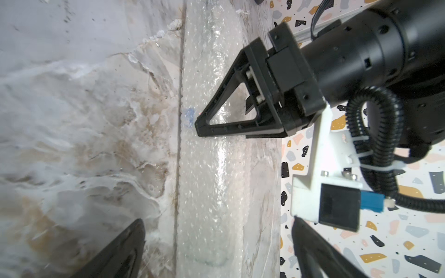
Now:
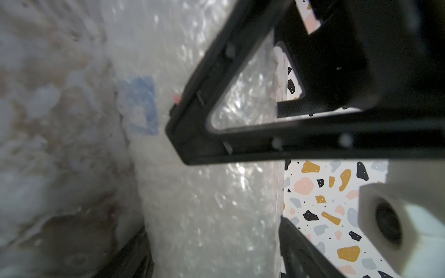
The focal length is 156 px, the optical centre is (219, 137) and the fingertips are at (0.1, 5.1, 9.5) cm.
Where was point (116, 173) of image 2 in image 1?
[169, 154]
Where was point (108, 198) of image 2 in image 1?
[165, 165]
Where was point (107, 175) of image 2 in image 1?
[166, 154]
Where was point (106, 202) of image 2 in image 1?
[164, 166]
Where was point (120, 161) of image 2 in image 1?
[171, 150]
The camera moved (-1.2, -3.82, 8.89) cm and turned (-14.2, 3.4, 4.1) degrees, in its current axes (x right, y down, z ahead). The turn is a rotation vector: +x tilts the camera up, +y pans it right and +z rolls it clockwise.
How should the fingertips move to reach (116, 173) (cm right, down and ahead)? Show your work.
Match in image 1: (169, 154)
Lens distortion: small
Corrected for the turn = (169, 154) rotated by (14.2, -3.4, -4.1) degrees = (158, 119)
Shift in y = 119 - 173 = -54 px
Pixels from centre = 119 - 137 = -18 px
Depth = (focal length * move down - pixels from centre * move ahead) / shift = (156 * (-3.82) - (-18) * 8.89) / (-54) = (-595.92 - (-160.02)) / (-54) = -435.9 / (-54) = 8.1 cm
Right of the camera ~ -5.3 cm
Down from the camera ~ 1.7 cm
From the fingertips = (right, down, depth) - fingertips = (-5.3, 1.7, 8.1) - (0.1, 5.1, 9.5) = (-5.4, -3.4, -1.4) cm
Between the fingers? no
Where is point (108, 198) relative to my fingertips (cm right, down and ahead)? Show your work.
Match in image 1: (165, 165)
Lens distortion: small
Corrected for the turn = (165, 165) rotated by (14.2, -3.4, -4.1) degrees = (156, 130)
Shift in y = 130 - 198 = -68 px
Pixels from centre = 130 - 137 = -7 px
Depth = (focal length * move down - pixels from centre * move ahead) / shift = (156 * (-3.82) - (-7) * 8.89) / (-68) = (-595.92 - (-62.23)) / (-68) = -533.69 / (-68) = 7.8 cm
Right of the camera ~ -5.6 cm
Down from the camera ~ 2.8 cm
From the fingertips = (right, down, depth) - fingertips = (-5.6, 2.8, 7.8) - (0.1, 5.1, 9.5) = (-5.7, -2.3, -1.7) cm
Between the fingers? no
